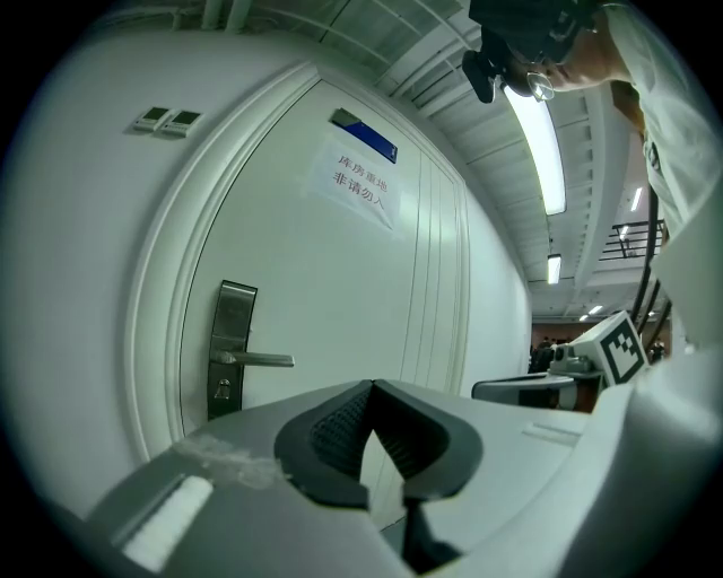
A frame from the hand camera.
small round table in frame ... No
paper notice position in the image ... (359, 186)
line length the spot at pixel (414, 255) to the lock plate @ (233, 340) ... 575 mm
